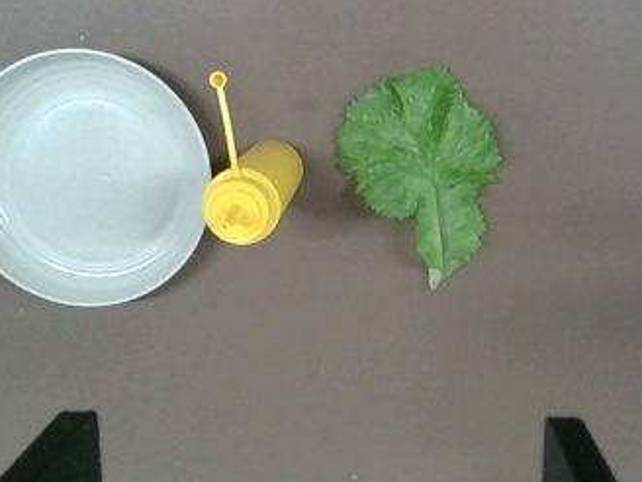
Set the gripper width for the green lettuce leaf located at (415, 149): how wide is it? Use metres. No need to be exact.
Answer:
It's about 0.11m across.
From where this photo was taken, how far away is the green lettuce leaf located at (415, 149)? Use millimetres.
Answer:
Depth: 573mm.
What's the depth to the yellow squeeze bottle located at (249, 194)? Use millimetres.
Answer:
Looks like 443mm.
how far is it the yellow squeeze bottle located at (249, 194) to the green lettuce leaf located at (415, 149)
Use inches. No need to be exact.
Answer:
That's roughly 7in.
